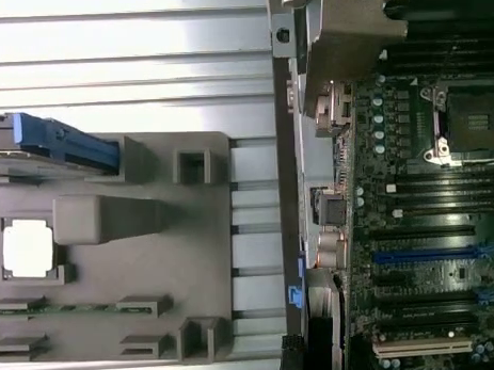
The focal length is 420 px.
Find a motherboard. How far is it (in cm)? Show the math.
Position in the image: (484, 173)
Edge pixels: (482, 39), (493, 360)
Apparent span = √((493 - 482)² + (360 - 39)²) = 321 px
Physical span ≈ 28.9 cm
Depth = focal length · physical span / apparent span = 420 · 28.9 / 321 = 37.8 cm
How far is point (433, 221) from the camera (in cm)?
37.5
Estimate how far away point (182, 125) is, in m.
0.387
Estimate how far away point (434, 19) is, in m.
0.368
